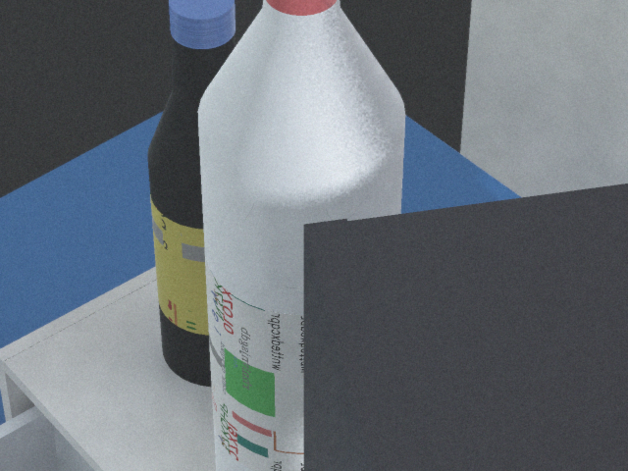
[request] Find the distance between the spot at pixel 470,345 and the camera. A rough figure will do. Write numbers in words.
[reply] Forty-eight centimetres
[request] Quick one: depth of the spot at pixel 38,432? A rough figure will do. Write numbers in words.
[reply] One hundred four centimetres
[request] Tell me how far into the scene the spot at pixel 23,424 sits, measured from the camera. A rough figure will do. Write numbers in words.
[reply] One hundred three centimetres
